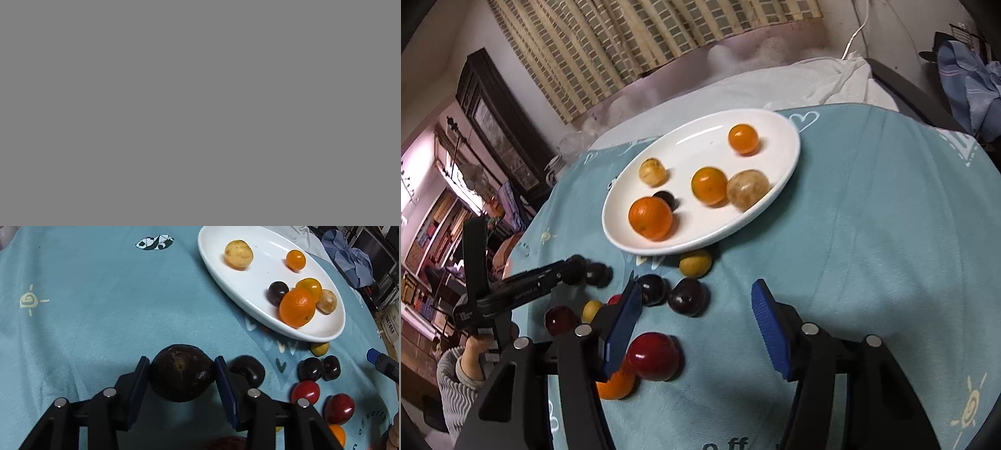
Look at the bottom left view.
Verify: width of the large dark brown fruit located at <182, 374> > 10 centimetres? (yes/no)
No.
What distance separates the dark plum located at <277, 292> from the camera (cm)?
17.8 centimetres.
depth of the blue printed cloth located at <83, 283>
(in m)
0.173 metres.
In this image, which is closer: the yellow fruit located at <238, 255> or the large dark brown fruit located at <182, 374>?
The large dark brown fruit.
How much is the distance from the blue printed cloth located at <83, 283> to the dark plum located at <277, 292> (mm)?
225 millimetres.
